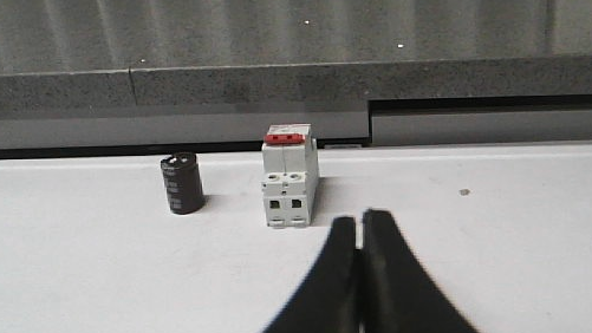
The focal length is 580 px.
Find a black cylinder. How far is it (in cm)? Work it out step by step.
Position in the image: (180, 169)
Endpoints: (177, 154), (189, 213)
Span in pixels = √((189 − 177)² + (213 − 154)²) = 60 px
Physical span ≈ 5.2 cm
Distance from the camera = focal length × physical span ÷ span in pixels = 580 × 5.2 ÷ 60 = 50.3 cm
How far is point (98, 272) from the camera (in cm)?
43.3
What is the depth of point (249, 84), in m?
0.555
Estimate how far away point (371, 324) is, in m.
0.090
